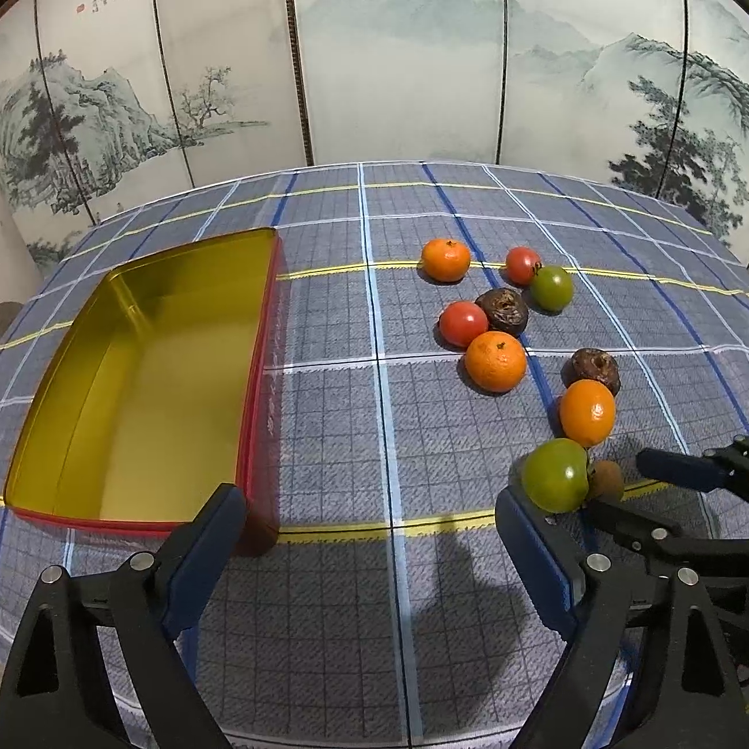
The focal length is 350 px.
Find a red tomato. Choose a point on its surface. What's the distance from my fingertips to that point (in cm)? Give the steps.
Where the fingertips would meet: pixel (368, 482), depth ~ 13.1 cm
Red tomato: pixel (462, 321), depth ~ 21.1 cm
Ahead = object depth - fingertip depth = 21.1 - 13.1 = 8.0 cm
Right of the fingertips ~ 5.8 cm
Down from the fingertips ~ -7.7 cm
Distance = sqrt(ahead**2 + right**2 + down**2) = sqrt(8.0**2 + 5.8**2 + (-7.7)**2) = 12.5 cm
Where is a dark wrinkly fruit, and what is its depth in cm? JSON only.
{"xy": [504, 305], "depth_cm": 22.0}
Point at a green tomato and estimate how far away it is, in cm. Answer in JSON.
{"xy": [555, 477], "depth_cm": 14.1}
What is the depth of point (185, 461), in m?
0.186
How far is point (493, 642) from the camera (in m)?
0.120
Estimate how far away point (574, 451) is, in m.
0.146
